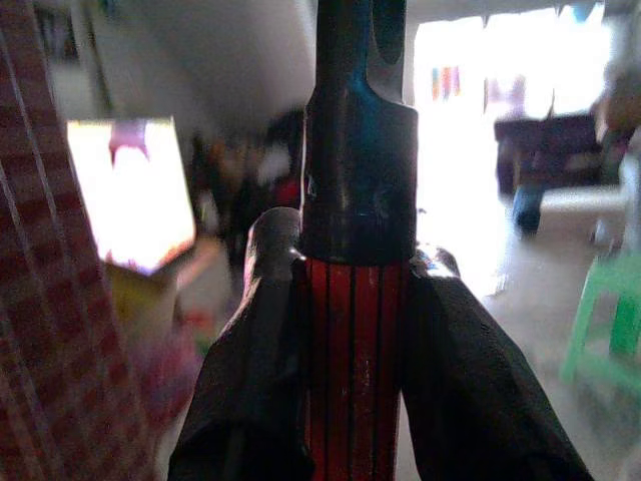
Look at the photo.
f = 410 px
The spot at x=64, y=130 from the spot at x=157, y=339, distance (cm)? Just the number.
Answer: 54.5
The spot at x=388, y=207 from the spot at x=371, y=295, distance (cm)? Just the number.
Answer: 1.6
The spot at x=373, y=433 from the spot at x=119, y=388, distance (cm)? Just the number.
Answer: 58.7
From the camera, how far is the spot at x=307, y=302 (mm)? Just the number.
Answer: 77
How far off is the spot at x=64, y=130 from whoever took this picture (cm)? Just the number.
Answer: 50.5
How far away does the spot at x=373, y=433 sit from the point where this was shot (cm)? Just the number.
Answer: 8.5
